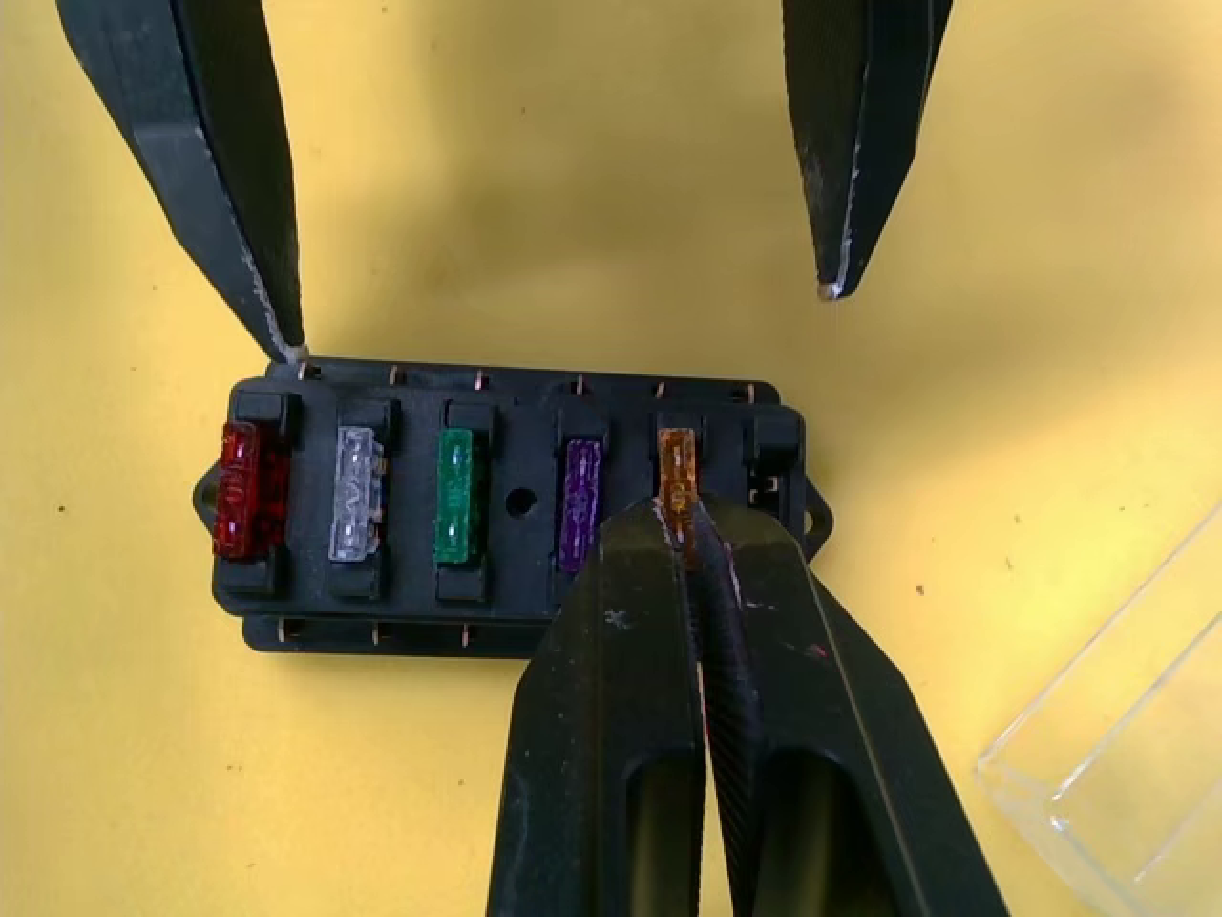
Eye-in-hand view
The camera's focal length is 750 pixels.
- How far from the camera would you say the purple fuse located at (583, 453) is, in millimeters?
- About 121 mm
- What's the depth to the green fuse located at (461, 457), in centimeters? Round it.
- About 12 cm
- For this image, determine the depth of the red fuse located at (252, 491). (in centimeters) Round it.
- About 11 cm
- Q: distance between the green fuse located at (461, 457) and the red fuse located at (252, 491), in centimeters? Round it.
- About 3 cm
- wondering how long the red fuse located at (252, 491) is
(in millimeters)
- About 20 mm
